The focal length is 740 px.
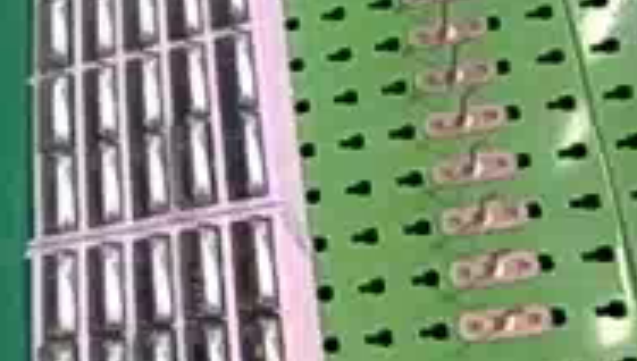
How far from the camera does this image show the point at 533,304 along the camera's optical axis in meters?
0.674

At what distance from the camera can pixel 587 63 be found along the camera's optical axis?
2.439 feet

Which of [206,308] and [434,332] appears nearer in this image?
[206,308]

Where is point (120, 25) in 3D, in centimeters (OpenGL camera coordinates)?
(-18.0, 14.1, -66.3)

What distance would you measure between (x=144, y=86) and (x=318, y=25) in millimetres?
241

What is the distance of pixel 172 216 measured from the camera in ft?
1.934

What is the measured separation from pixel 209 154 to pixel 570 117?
349 millimetres

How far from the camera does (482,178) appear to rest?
0.720 meters

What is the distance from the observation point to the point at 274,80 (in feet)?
2.230

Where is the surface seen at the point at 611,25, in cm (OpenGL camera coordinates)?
(27.5, 14.6, -75.3)

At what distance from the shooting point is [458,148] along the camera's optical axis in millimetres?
734

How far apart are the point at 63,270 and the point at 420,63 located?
0.410 metres

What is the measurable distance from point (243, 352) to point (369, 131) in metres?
0.295

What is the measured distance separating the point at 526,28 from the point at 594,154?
0.145 meters

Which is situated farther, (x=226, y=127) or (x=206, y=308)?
(x=226, y=127)

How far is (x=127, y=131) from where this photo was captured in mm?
625

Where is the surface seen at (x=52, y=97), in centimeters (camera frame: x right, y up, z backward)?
(-23.9, 7.6, -64.5)

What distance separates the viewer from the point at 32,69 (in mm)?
669

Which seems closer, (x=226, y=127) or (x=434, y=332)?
(x=226, y=127)

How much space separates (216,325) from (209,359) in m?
0.026

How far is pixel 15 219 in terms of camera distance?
59.4 centimetres

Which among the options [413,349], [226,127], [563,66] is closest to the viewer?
[226,127]

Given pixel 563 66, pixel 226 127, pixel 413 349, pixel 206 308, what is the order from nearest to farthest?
pixel 206 308, pixel 226 127, pixel 413 349, pixel 563 66
